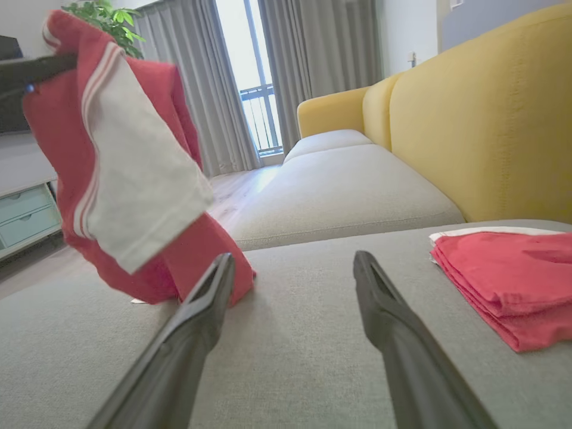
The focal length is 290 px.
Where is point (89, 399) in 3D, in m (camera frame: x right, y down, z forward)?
(-0.181, 0.169, 0.251)

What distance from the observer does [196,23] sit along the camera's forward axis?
3.58 meters

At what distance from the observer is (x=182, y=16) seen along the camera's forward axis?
3578 mm

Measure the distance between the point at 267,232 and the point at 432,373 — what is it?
0.63 metres

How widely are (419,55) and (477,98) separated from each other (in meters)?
1.68

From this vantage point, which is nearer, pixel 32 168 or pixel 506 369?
pixel 506 369

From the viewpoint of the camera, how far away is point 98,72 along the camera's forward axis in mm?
212

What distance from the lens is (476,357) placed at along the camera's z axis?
0.22m

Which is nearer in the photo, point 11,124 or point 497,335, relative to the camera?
point 497,335

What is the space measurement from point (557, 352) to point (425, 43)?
2.08 m

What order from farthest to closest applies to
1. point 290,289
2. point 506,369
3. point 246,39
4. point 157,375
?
point 246,39 → point 290,289 → point 506,369 → point 157,375

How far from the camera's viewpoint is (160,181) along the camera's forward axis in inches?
8.62

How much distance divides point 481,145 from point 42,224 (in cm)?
257.9

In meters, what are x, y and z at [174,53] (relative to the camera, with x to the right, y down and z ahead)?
(-1.361, -1.959, 3.709)

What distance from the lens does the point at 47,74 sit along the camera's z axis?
0.23 metres

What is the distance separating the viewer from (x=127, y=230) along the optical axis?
23.1 cm

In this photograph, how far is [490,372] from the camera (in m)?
0.20

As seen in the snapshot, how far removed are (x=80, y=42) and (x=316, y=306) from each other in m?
0.30

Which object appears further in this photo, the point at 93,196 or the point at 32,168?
the point at 32,168

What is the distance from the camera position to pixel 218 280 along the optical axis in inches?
3.61

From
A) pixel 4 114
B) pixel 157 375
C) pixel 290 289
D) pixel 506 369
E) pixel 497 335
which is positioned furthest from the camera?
pixel 4 114

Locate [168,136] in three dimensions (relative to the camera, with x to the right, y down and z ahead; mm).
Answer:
(-83, -55, 213)

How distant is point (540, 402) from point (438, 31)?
190.1 centimetres
